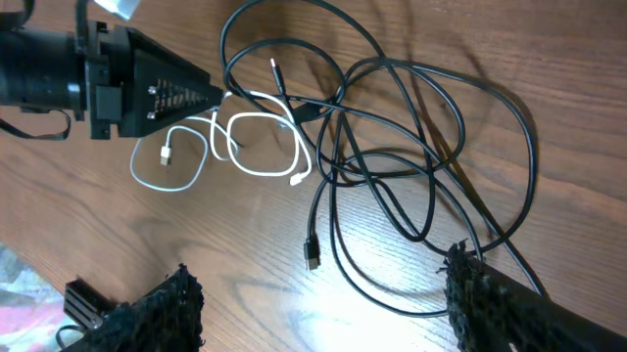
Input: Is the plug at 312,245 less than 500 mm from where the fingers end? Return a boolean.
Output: True
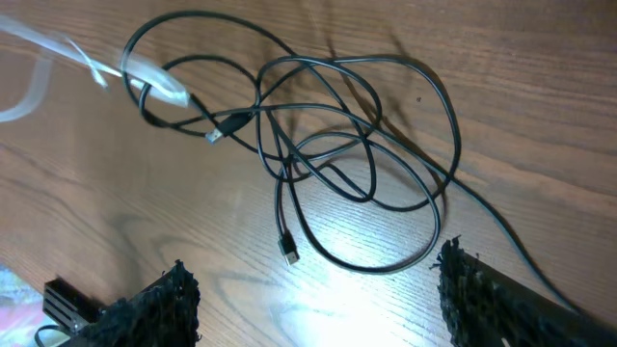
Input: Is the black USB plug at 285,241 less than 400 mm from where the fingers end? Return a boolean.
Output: True
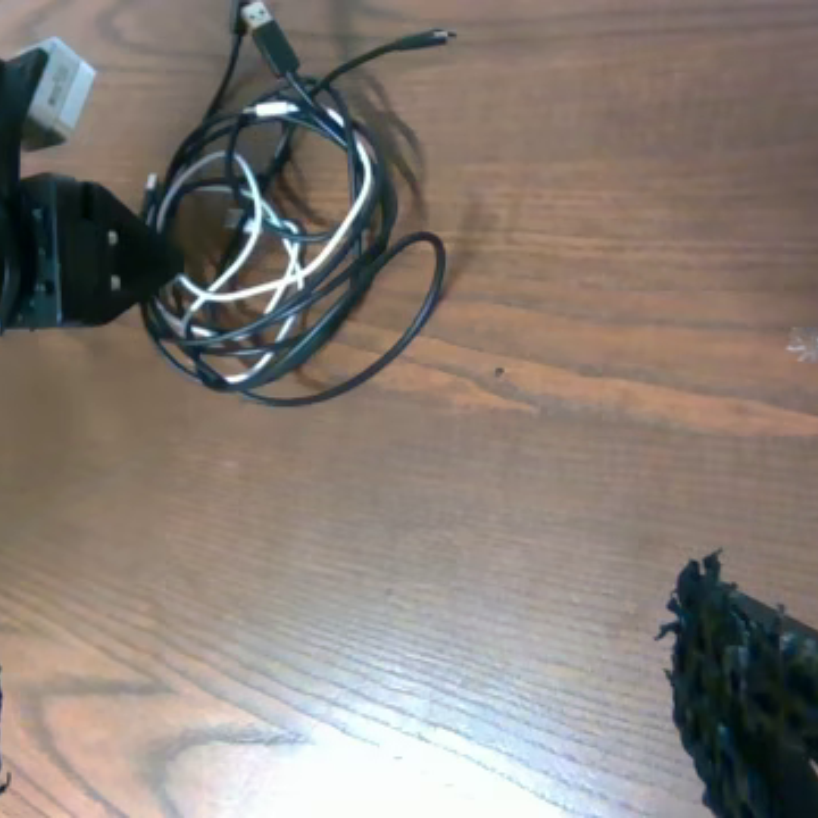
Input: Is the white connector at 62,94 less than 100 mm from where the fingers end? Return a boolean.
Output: False
